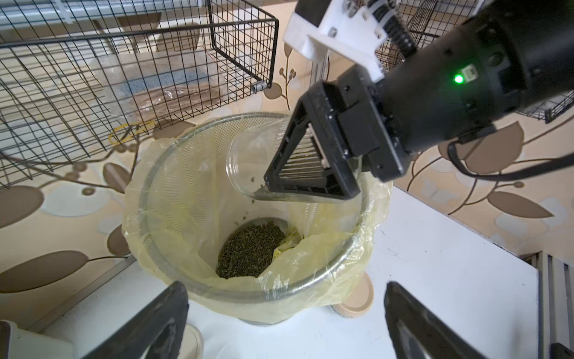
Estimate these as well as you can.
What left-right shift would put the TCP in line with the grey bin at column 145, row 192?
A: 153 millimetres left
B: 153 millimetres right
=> A: 153 millimetres left
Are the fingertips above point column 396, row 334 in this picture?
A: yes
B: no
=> A: yes
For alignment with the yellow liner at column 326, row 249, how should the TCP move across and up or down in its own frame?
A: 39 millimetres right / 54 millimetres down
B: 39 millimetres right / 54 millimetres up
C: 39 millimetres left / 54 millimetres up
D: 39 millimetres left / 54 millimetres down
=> A: 39 millimetres right / 54 millimetres down
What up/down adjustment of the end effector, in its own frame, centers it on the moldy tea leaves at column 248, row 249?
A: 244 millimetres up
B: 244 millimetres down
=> B: 244 millimetres down
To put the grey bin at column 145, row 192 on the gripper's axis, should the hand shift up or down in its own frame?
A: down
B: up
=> A: down
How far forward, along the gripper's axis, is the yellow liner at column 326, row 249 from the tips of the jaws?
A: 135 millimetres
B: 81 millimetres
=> B: 81 millimetres
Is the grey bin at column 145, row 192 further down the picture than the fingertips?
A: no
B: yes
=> A: no
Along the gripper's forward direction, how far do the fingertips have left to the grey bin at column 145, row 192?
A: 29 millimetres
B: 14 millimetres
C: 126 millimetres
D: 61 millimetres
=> C: 126 millimetres
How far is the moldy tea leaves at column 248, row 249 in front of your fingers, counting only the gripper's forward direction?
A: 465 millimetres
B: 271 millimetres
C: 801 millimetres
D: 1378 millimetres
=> B: 271 millimetres
